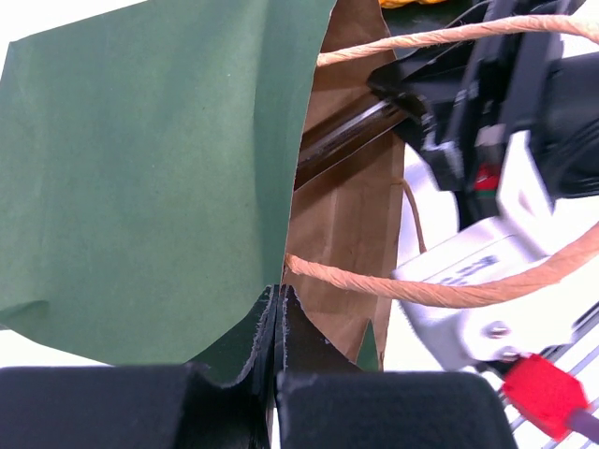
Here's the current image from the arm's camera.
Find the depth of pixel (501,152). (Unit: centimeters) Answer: The estimated depth of pixel (501,152) from the camera is 12.6 cm.
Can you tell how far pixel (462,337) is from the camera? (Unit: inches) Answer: Measured from the camera, pixel (462,337) is 4.3 in away.
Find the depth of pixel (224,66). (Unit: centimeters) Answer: From where the picture was taken, pixel (224,66) is about 19.5 cm away.
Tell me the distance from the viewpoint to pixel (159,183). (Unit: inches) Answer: Looking through the camera, pixel (159,183) is about 8.1 in away.
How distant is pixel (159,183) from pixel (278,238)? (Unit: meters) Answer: The segment joining pixel (278,238) and pixel (159,183) has a length of 0.091 m.
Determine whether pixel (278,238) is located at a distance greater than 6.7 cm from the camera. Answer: yes
